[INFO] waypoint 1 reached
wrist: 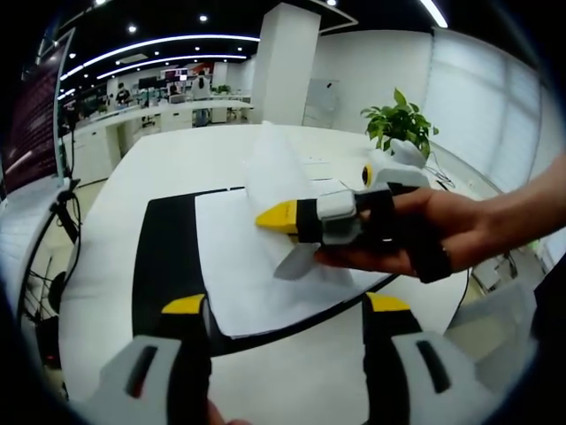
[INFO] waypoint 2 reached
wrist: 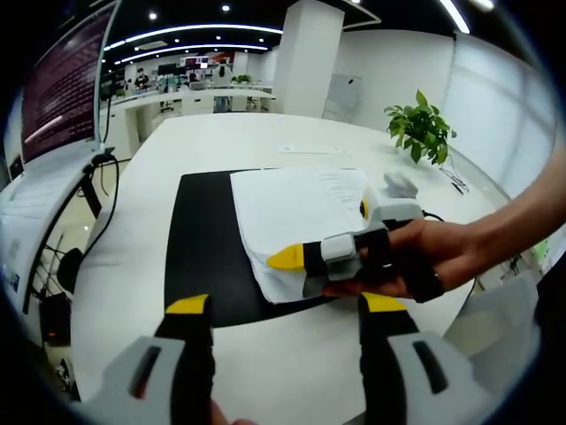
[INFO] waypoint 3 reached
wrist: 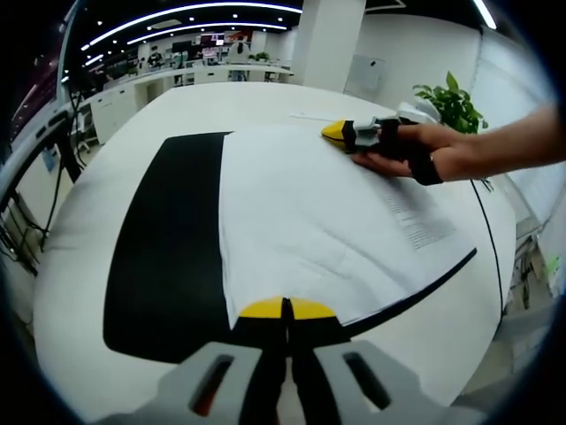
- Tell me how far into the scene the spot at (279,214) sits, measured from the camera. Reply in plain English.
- Maybe 17.4 cm.
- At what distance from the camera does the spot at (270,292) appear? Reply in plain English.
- I'd say 12.2 cm.
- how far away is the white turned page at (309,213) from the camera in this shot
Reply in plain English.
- About 17.9 cm.
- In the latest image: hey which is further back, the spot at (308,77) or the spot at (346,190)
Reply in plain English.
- The spot at (308,77) is the more distant one.
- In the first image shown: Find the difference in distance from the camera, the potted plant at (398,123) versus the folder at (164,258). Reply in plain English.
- 46.2 cm behind.
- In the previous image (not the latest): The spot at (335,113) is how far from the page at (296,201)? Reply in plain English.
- Roughly 360.1 cm.
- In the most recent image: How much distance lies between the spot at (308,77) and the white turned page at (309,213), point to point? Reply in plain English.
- My estimate is 282.4 cm.
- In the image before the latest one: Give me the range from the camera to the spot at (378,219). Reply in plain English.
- About 18.1 cm.
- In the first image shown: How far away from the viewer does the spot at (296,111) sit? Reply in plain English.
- The spot at (296,111) sits about 280.7 cm away.
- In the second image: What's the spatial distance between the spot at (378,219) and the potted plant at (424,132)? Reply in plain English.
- I get 82.1 cm.
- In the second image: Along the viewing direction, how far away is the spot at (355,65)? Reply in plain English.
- I'd say 243.8 cm.
